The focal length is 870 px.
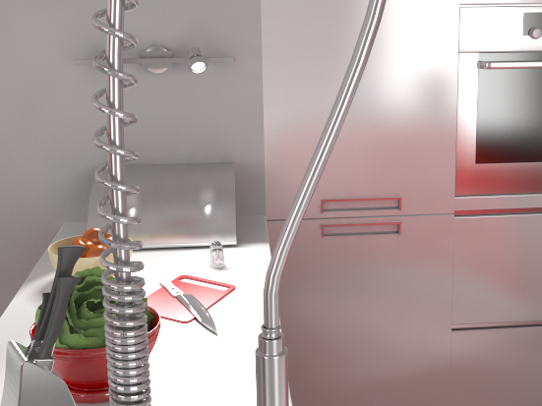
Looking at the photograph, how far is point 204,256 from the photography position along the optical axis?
2.34m

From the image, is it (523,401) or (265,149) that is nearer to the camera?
(265,149)

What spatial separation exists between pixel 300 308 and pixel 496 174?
755mm

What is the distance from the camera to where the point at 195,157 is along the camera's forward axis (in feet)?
8.75

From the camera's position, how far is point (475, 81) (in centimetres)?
264

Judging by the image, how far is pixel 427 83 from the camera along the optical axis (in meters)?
2.64

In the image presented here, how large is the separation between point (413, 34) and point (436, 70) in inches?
5.1

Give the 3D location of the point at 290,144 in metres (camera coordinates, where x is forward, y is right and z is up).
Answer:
(2.67, 0.06, 0.18)

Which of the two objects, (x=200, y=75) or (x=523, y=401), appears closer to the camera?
(x=200, y=75)

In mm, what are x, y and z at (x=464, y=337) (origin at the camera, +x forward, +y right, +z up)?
(2857, 639, -444)

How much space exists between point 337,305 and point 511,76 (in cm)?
91

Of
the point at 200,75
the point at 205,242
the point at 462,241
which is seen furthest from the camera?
the point at 462,241

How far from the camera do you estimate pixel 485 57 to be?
263 centimetres

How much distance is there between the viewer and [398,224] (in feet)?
9.02

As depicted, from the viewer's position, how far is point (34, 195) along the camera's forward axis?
105 inches

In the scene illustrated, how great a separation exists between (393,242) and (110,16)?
7.17 feet

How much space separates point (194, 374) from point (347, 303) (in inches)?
47.7

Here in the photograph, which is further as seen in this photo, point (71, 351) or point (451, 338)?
point (451, 338)

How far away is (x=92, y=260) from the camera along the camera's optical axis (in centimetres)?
209

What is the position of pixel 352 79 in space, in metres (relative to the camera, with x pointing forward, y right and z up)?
(0.67, 0.06, 0.10)

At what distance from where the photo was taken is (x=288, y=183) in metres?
2.70

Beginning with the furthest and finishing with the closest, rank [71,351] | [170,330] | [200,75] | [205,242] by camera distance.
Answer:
1. [200,75]
2. [205,242]
3. [170,330]
4. [71,351]

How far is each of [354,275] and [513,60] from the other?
840 mm
